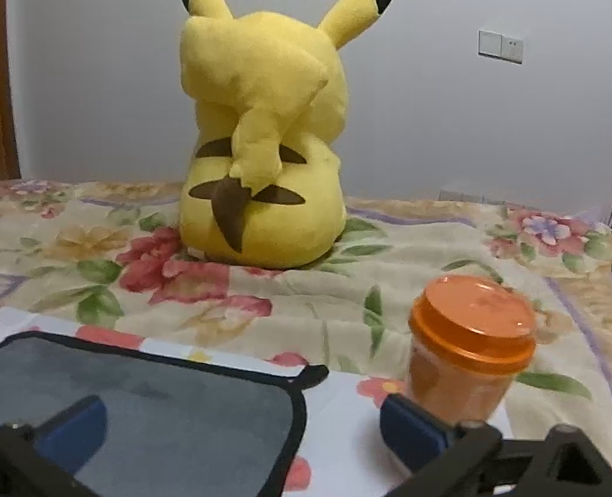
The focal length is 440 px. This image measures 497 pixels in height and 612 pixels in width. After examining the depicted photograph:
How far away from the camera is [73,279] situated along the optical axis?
53.0cm

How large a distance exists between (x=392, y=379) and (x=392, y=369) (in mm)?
33

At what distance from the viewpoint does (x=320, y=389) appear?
354 millimetres

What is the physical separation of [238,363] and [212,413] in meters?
0.077

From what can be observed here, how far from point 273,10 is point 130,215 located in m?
0.999

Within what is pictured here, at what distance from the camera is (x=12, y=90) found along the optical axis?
1.499m

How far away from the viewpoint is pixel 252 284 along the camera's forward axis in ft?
1.778

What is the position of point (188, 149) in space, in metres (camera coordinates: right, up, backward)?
(-0.432, 0.380, -1.578)

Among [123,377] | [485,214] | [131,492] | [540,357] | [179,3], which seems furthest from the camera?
[179,3]

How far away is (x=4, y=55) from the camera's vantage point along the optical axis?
1407 millimetres

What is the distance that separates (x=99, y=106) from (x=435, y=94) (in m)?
1.259

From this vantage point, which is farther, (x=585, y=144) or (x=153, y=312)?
(x=585, y=144)

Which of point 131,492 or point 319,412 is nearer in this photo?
point 131,492

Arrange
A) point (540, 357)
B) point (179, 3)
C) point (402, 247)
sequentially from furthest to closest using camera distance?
point (179, 3)
point (402, 247)
point (540, 357)

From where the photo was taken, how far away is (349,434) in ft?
1.011

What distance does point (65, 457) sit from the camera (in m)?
0.089

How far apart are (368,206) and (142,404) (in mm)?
598

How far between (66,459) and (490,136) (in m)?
1.601

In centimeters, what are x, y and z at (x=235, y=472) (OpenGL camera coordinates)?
(-4.2, -14.1, -24.7)

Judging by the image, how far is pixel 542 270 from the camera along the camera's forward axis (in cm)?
65.3

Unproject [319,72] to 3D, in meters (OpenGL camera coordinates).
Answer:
(0.021, 0.215, -0.503)

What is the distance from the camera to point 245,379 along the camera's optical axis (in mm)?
345
